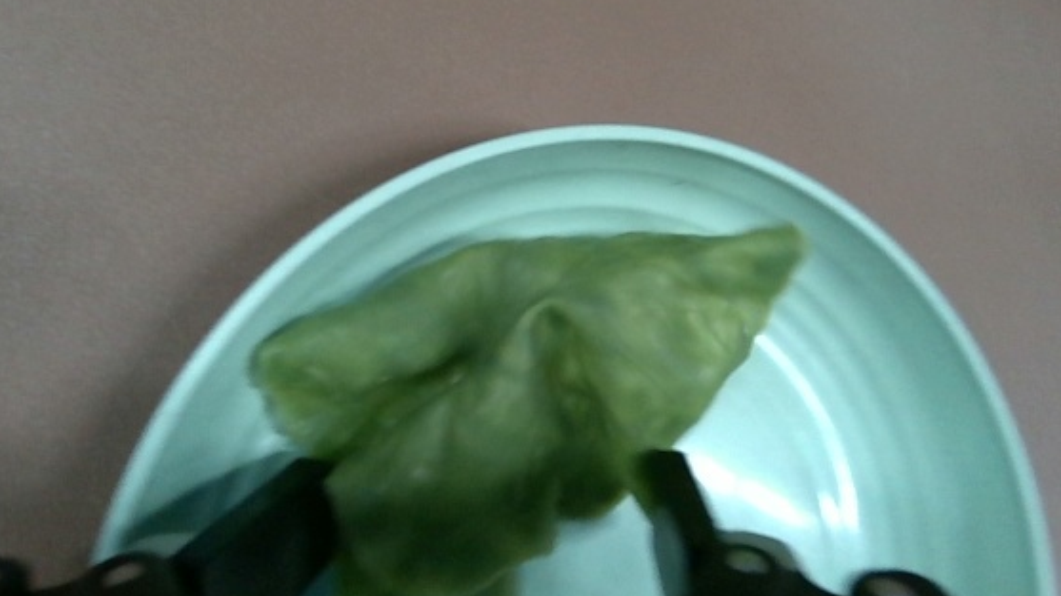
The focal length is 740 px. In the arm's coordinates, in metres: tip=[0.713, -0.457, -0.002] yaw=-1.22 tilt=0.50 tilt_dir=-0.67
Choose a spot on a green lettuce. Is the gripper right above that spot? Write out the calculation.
Green lettuce: pixel (484, 398)
Where the gripper would land: (489, 500)
Offset right in the image ≈ -0.013 m
Offset up in the image ≈ 0.025 m
Image right, in the arm's axes = (cos(yaw), sin(yaw)) = (cos(-1.22), sin(-1.22)) = (0.344, -0.939)
Image up, in the arm's axes = (-sin(yaw), cos(yaw)) = (0.939, 0.344)
Move = offset right * image right + offset up * image up = -0.013 * (0.344, -0.939) + 0.025 * (0.939, 0.344) = (0.019, 0.021) m
New position = tip + move = (0.713, -0.457) + (0.019, 0.021) = (0.732, -0.436) m
Length of the move = sqrt(0.019^2 + 0.021^2) = 0.028 m
Lined up (within 0.02 m)? 0.028 >= 0.02, so no
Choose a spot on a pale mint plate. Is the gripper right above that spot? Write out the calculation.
Pale mint plate: pixel (861, 442)
Where the gripper would land: (489, 500)
Offset right in the image ≈ 0.097 m
Offset up in the image ≈ 0.007 m
Image right, in the arm's axes = (cos(yaw), sin(yaw)) = (cos(-1.22), sin(-1.22)) = (0.344, -0.939)
Image up, in the arm's axes = (-sin(yaw), cos(yaw)) = (0.939, 0.344)
Move = offset right * image right + offset up * image up = 0.097 * (0.344, -0.939) + 0.007 * (0.939, 0.344) = (0.040, -0.089) m
New position = tip + move = (0.713, -0.457) + (0.040, -0.089) = (0.753, -0.546) m
Length of the move = sqrt(0.040^2 + (-0.089)^2) = 0.098 m
Lined up (within 0.02 m)? 0.098 >= 0.02, so no
